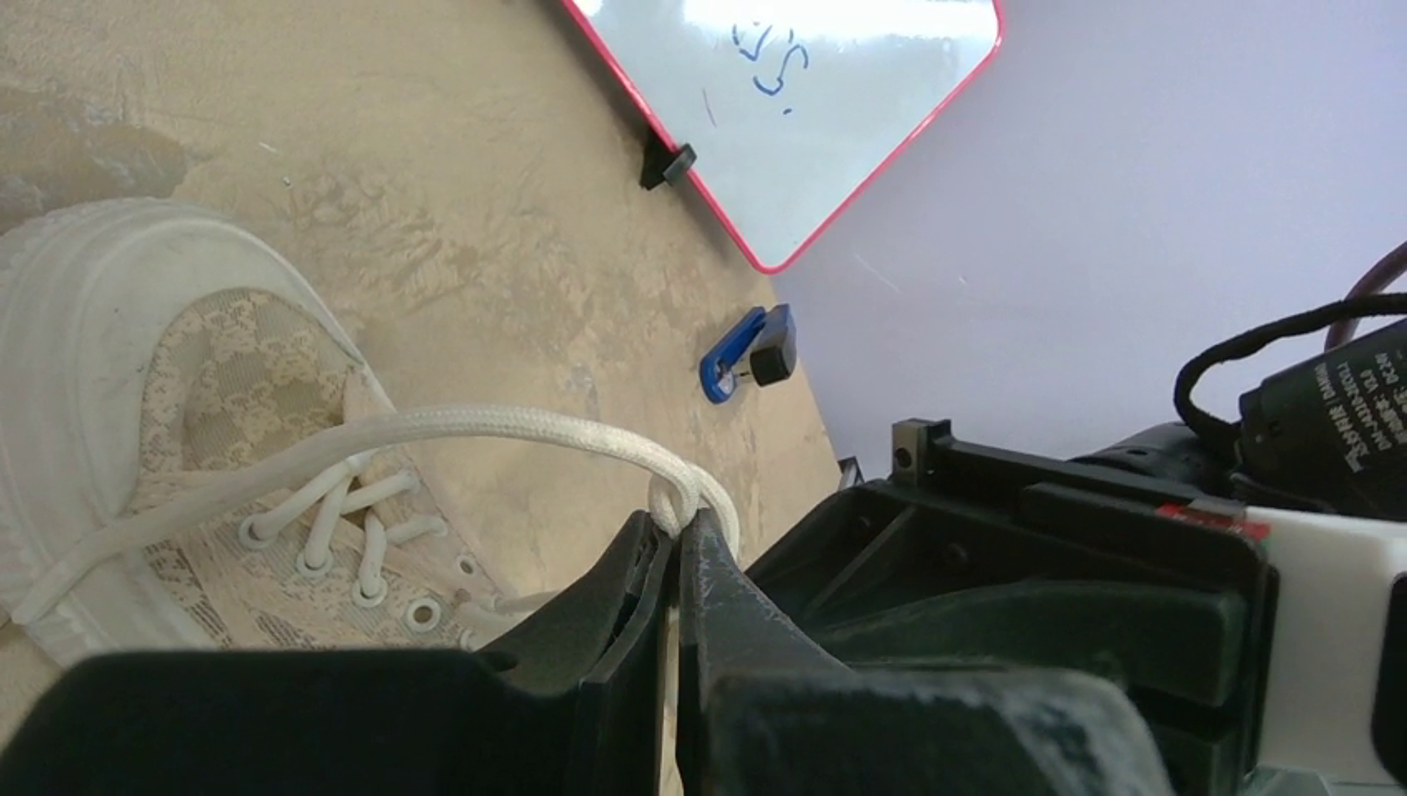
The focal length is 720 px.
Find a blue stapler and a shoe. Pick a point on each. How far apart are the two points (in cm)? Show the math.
Blue stapler: pixel (754, 352), depth ~ 51.8 cm
Shoe: pixel (221, 518), depth ~ 17.4 cm
Offset across the image ~ 16.4 cm
Depth offset = 51.8 - 17.4 = 34.4 cm
Distance = sqrt(offset across the image**2 + depth offset**2) = sqrt(16.4**2 + 34.4**2) = 38.1 cm
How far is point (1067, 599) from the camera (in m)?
0.148
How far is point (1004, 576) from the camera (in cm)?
17.3
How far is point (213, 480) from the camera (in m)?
0.170
